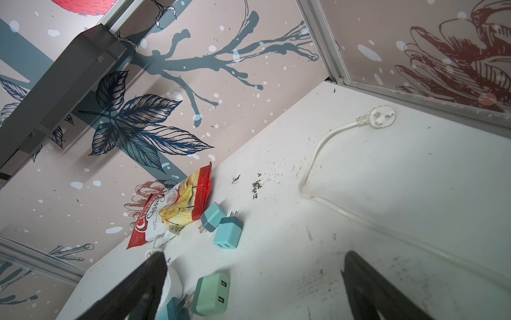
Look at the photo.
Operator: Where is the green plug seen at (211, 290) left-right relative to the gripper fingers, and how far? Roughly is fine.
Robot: Left: 57 millimeters
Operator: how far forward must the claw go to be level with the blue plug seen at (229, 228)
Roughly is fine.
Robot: Approx. 161 millimeters
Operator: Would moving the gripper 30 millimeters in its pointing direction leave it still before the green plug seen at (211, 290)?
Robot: Yes
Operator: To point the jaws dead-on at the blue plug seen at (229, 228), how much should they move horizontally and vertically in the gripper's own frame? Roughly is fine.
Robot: Left: 40 millimeters and down: 152 millimeters
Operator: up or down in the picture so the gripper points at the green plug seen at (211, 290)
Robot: Down
